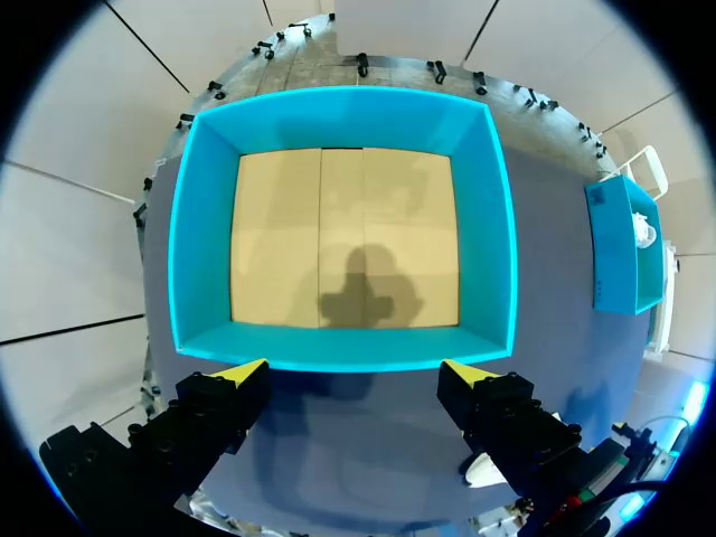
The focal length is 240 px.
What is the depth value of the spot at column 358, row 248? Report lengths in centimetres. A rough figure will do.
The depth is 34 centimetres.
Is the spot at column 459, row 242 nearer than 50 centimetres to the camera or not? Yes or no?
yes
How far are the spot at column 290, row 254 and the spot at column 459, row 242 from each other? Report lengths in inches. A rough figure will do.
approx 10 inches
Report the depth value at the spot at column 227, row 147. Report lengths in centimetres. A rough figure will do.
About 29 centimetres.
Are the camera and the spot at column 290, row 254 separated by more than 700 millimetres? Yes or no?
no
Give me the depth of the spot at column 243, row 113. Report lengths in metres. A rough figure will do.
Its depth is about 0.23 metres.
